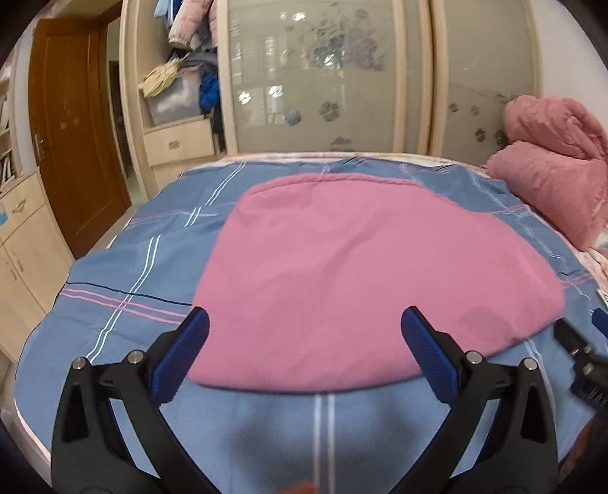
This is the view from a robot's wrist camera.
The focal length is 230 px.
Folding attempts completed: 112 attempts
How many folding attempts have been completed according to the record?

The record states that 112 attempts have been completed.

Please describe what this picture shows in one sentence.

The picture shows an open gripper above a bed with a blue striped sheet, on which a large piece of pink fabric is spread, with a wardrobe and a brown door in the background.

Could you check which is nearer to the camera, the point at x=230, y=51 or the point at x=268, y=391?

the point at x=268, y=391

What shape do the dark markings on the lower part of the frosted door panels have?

The dark markings are shaped like paw prints.

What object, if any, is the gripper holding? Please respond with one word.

Nothing

